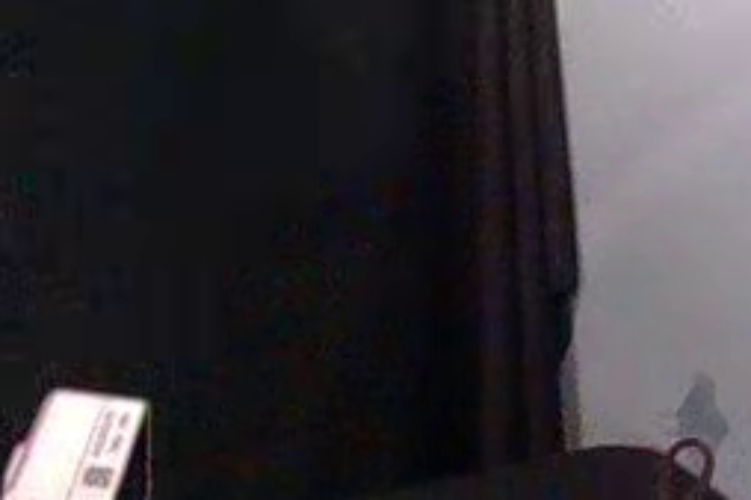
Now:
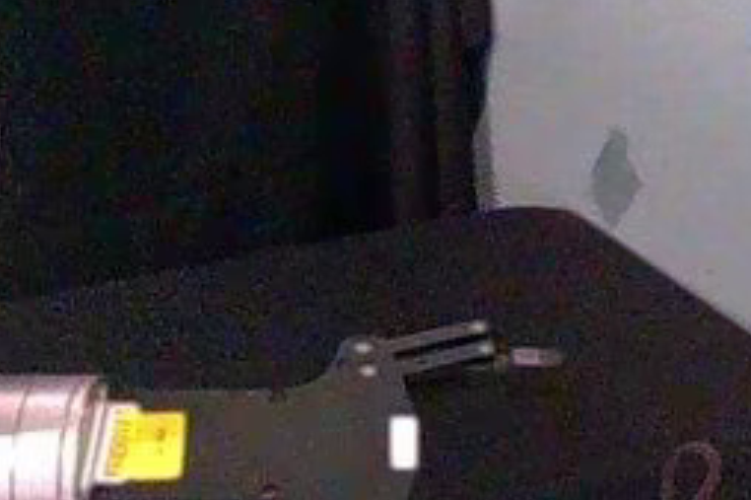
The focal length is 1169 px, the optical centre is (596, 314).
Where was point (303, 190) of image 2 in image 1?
[397, 432]
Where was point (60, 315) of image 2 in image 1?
out of view
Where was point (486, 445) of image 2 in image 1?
out of view
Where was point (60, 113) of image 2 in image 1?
[172, 368]
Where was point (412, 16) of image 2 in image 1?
[504, 265]
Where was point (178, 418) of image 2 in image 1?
out of view
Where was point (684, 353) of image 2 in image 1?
out of view
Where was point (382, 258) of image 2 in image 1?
out of view
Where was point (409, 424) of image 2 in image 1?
out of view
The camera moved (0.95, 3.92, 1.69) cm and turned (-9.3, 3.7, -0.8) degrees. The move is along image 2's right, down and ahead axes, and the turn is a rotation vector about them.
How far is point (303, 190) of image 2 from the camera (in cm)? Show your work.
In image 1: (397, 432)
Lens distortion: small
Corrected for the turn = (397, 432) rotated by (9.3, -3.7, 0.8) degrees = (319, 239)
Disparity in y = 239 − 190 = 49 px
Pixels from centre = 239 − 314 = -75 px
Depth = (focal length × move down − pixels from centre × move ahead) ÷ disparity = (1169 × 3.92 − (-75) × 1.69) ÷ 49 = (4582.48 − (-126.75)) ÷ 49 = 4709.23 ÷ 49 = 96.1 cm
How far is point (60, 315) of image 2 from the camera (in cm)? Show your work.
In image 1: out of view, so can't triangulate
Estimated depth ≈ 74.2 cm
